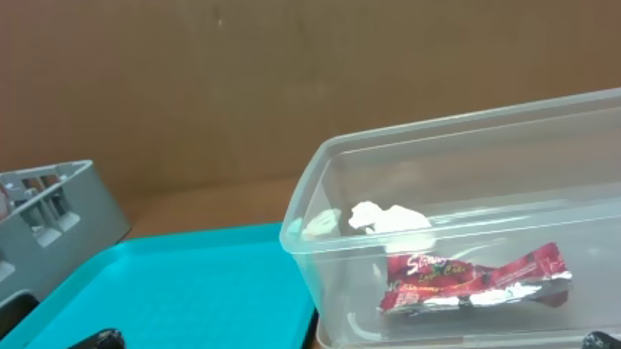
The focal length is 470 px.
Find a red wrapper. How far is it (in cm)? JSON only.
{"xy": [435, 284], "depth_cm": 32.1}
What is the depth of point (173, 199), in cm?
68.9
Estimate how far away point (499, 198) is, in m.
0.45
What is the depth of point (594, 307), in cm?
30.0
